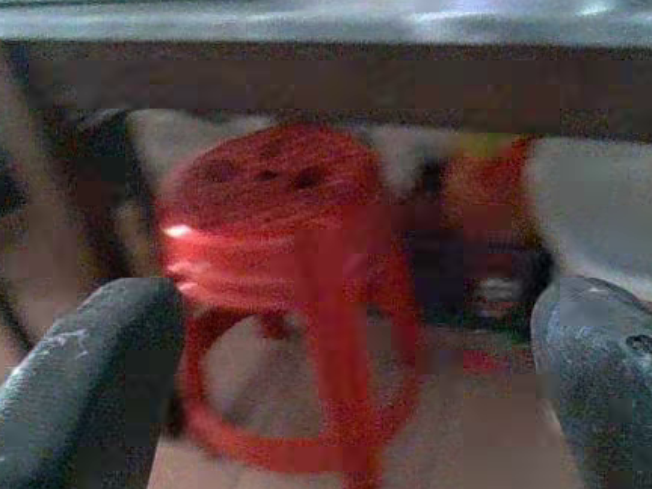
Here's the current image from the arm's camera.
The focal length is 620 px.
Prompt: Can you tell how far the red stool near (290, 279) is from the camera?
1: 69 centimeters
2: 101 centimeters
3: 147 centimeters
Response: 1

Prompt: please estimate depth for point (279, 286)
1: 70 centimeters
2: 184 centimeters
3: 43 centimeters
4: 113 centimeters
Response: 1

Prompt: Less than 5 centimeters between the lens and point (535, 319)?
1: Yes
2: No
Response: 2

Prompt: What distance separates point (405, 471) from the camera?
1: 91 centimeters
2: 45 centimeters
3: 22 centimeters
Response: 1

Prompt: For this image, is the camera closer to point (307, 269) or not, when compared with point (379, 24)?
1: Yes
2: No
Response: 2

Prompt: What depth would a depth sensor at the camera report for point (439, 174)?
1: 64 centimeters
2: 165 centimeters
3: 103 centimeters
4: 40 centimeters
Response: 3

